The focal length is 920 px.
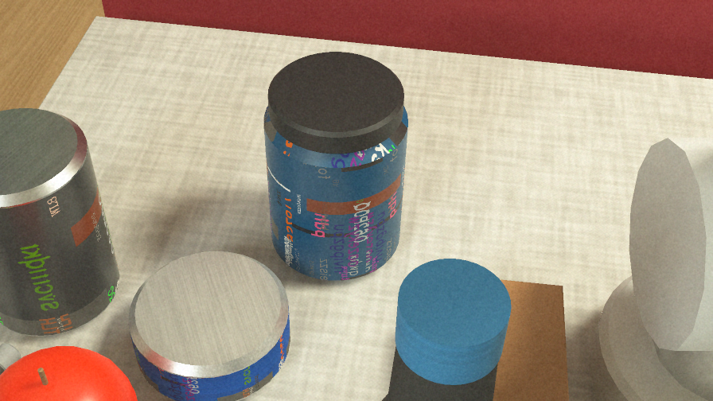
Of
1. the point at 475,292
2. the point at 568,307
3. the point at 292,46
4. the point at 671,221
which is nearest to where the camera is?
the point at 475,292

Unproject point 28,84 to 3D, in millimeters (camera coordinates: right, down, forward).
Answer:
(-631, -223, 1772)

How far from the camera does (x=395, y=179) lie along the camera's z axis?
508 mm

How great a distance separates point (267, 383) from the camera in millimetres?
497

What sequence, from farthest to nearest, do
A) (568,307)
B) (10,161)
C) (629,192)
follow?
(629,192), (568,307), (10,161)

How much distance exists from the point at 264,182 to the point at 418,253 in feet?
0.38

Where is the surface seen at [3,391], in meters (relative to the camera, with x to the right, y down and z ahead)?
(-0.160, 0.086, 0.418)

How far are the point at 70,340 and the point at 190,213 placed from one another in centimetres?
11.4

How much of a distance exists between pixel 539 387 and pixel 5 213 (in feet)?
0.89

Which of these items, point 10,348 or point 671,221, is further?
point 10,348

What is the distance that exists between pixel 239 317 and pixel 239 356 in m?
0.03

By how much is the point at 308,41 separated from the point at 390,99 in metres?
0.25

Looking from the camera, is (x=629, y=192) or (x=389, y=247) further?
(x=629, y=192)

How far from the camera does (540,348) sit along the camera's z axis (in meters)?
0.46

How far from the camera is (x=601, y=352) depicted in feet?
1.57

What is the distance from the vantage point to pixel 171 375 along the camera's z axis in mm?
466

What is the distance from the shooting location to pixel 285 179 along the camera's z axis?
49.8 centimetres

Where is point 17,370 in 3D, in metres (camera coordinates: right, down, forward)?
(-0.156, 0.078, 0.425)

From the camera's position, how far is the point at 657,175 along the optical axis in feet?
1.40

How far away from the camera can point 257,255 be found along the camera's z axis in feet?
1.85

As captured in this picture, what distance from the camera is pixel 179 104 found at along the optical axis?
2.180ft

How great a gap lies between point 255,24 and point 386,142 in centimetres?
32.5
